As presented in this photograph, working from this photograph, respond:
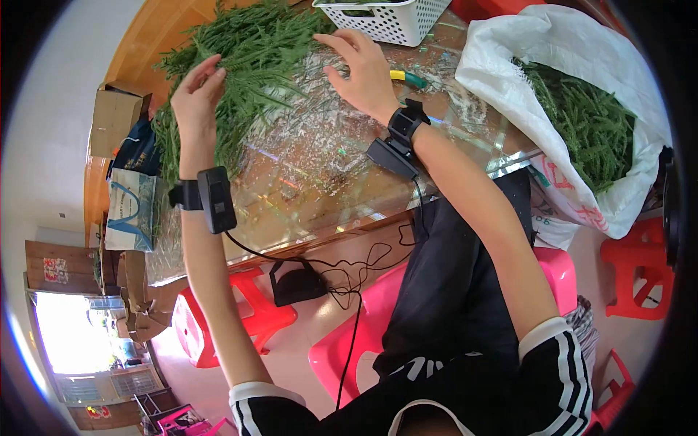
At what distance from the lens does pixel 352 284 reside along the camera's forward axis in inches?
32.86

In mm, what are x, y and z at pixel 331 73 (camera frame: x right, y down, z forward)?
(-11, -180, 242)

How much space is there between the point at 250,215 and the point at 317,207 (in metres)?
0.157

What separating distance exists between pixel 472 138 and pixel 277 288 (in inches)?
38.87

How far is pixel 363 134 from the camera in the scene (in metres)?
0.328

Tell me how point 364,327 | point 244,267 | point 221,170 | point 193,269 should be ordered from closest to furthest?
point 221,170 < point 193,269 < point 364,327 < point 244,267

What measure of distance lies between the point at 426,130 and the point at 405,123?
31 mm

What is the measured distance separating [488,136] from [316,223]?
0.962 ft

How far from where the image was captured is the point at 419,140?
23.9 centimetres

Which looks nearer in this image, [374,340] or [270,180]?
[270,180]

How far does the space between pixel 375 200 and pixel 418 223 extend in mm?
180

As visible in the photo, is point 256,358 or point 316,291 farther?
point 316,291

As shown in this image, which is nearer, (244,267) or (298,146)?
(298,146)

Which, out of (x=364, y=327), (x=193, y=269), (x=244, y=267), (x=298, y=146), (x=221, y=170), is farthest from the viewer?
(x=244, y=267)

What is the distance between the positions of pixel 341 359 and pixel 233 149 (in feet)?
1.659

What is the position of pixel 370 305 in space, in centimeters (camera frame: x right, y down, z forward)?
(7.4, 22.0, 50.8)

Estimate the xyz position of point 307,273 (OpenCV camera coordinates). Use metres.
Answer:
(-0.140, 0.252, 0.940)

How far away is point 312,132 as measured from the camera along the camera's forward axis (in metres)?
0.369

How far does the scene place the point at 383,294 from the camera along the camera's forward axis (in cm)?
50.1

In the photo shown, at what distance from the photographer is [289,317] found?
3.032 ft

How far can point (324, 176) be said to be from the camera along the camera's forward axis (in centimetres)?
34.9

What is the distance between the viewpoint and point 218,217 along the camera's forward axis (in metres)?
0.209

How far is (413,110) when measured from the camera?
0.742 feet
